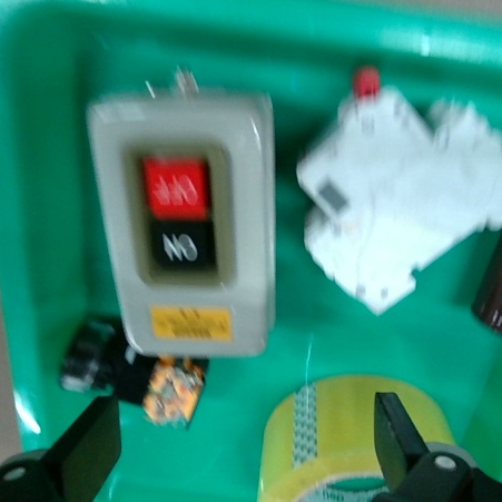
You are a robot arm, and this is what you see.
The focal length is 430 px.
Could the fingertips reach the green tray at (61, 39) only by traveling more than 8.8 cm in a straight line?
(A) Yes (B) No
-> A
Gripper needs to line up with the tape at (318, 443). Right or left?
(A) right (B) left
-> A
The green tray at (61, 39) is the goal: which vertical direction on screen gets the tape at (318, 443) there?
(A) up (B) down
-> A
